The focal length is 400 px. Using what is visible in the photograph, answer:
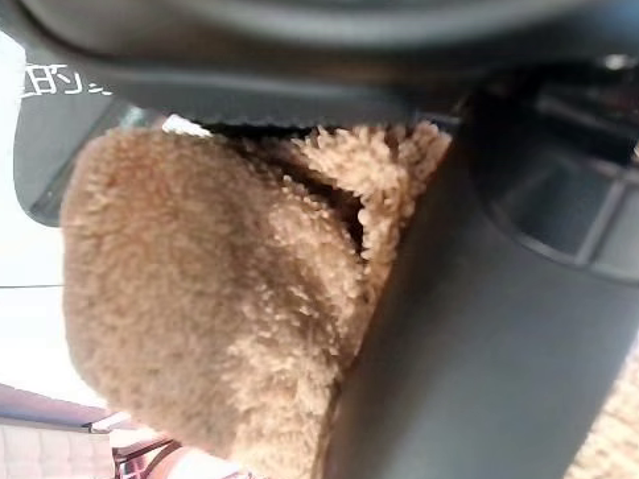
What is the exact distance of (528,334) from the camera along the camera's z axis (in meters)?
0.05

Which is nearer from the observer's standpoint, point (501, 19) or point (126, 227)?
point (501, 19)

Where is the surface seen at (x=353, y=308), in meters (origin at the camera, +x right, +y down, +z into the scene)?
(0.006, 0.013, 0.074)

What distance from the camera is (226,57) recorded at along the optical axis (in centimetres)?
5.5

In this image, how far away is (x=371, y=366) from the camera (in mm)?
64

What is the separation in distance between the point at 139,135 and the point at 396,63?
5.3 cm

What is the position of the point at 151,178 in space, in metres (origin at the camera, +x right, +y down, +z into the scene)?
(-0.032, -0.011, 0.081)

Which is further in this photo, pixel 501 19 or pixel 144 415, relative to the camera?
pixel 144 415

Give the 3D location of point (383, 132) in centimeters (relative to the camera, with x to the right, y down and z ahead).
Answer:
(1.1, -1.8, 6.7)

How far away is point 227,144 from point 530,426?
0.07 m

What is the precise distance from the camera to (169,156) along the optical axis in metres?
0.08

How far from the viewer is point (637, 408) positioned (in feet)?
0.21

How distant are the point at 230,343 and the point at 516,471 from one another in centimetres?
5.4

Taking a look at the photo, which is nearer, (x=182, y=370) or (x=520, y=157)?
(x=520, y=157)

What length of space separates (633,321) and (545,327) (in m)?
0.01

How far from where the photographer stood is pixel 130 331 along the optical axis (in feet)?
0.27

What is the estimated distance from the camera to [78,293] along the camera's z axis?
0.279ft

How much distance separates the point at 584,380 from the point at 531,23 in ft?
0.15

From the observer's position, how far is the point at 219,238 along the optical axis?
79 millimetres

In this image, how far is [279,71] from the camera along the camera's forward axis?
0.182 feet

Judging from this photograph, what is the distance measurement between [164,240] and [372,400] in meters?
0.05
